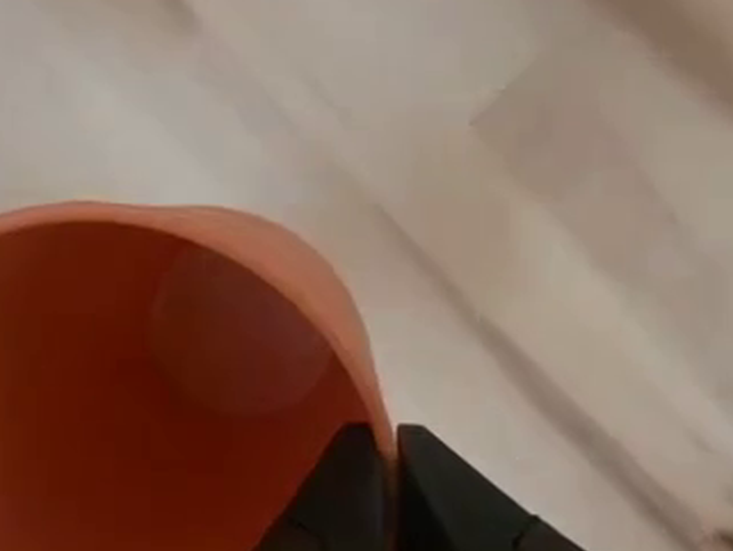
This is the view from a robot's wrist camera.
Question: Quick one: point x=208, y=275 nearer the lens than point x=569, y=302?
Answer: Yes

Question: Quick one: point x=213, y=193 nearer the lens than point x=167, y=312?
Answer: No

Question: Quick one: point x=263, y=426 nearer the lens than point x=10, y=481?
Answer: No

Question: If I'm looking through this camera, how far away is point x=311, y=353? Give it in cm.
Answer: 18.5

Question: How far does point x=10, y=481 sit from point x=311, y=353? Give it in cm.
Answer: 7.9

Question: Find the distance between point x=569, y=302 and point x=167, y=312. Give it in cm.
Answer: 18.5

